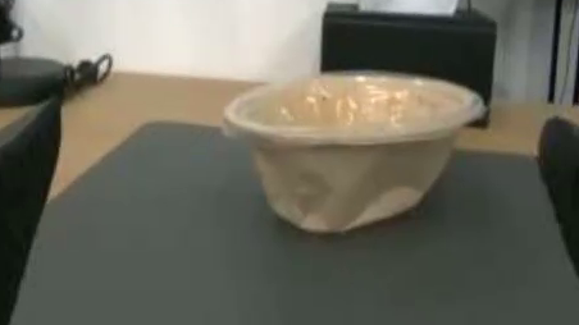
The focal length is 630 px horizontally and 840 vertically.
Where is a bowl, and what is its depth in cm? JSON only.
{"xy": [349, 142], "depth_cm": 40.6}
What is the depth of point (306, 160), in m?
0.424
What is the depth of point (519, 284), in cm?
40.8
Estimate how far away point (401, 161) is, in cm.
44.1
